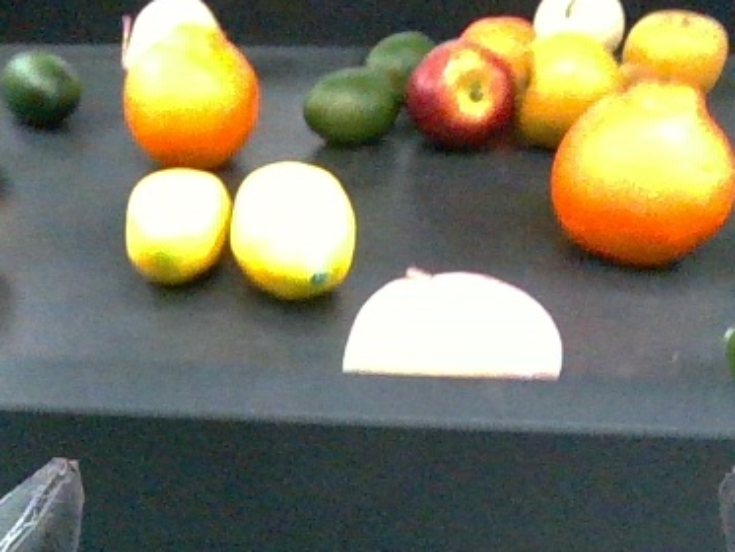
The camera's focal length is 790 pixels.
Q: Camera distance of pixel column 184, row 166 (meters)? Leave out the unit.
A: 0.562
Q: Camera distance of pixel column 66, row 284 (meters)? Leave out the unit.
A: 0.422
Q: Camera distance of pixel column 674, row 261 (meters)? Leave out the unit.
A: 0.447
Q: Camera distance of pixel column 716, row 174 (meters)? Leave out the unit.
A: 0.419
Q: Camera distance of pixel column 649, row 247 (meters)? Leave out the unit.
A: 0.428
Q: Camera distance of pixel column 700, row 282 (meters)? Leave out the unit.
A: 0.427
